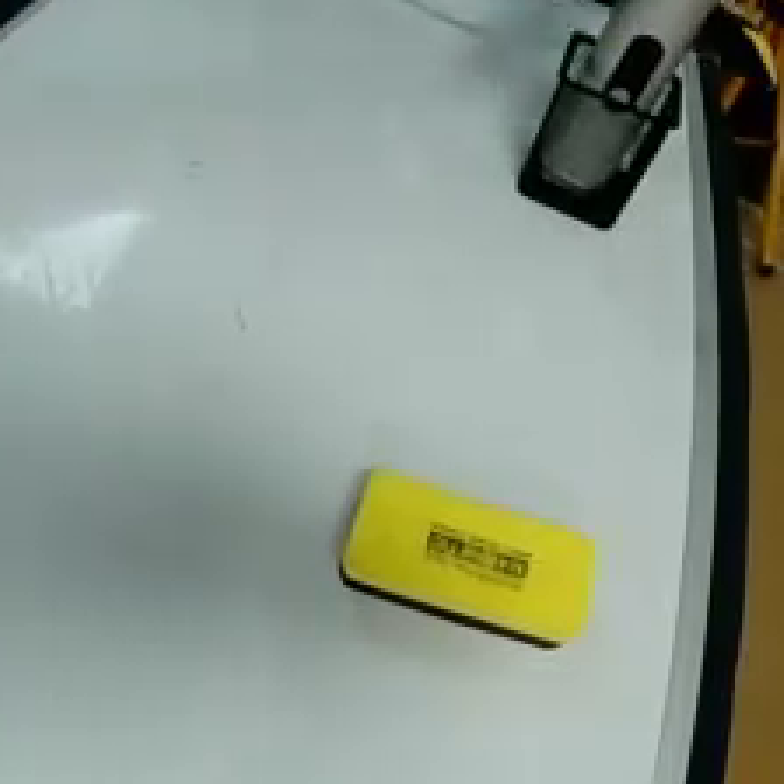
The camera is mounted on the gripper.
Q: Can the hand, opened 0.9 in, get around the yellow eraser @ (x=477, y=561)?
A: nope
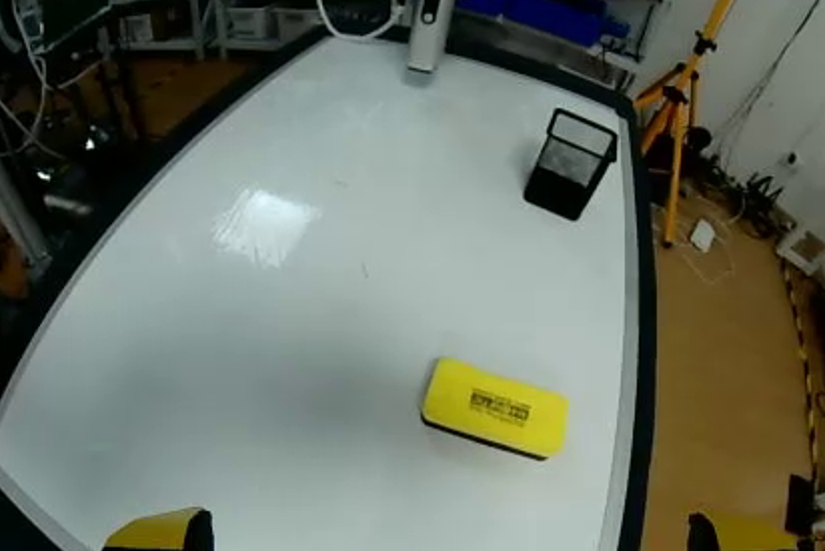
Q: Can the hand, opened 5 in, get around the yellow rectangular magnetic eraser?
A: yep
